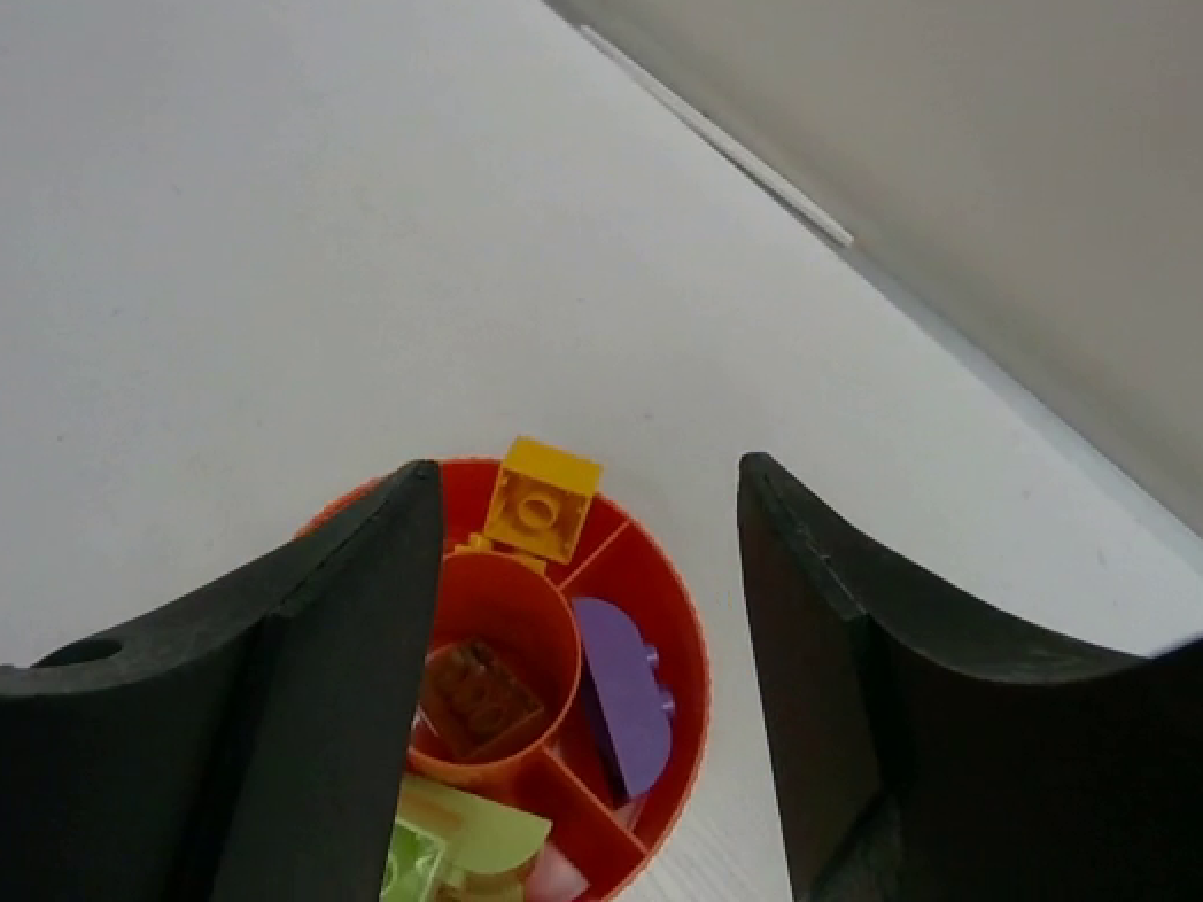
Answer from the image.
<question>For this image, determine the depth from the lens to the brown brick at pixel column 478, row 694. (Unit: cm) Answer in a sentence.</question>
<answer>The brown brick at pixel column 478, row 694 sits 31.0 centimeters from the camera.</answer>
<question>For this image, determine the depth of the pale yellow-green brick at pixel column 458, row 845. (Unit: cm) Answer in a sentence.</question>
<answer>The pale yellow-green brick at pixel column 458, row 845 sits 24.7 centimeters from the camera.</answer>
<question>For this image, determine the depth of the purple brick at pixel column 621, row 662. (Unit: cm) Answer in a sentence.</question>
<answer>The purple brick at pixel column 621, row 662 sits 29.0 centimeters from the camera.</answer>
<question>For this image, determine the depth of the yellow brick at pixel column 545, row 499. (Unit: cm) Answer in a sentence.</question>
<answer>The yellow brick at pixel column 545, row 499 sits 30.0 centimeters from the camera.</answer>
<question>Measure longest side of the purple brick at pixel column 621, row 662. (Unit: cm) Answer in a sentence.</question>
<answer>A ruler laid along the purple brick at pixel column 621, row 662 would read about 5.6 centimeters.</answer>
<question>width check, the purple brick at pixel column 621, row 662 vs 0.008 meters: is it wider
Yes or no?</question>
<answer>Yes.</answer>
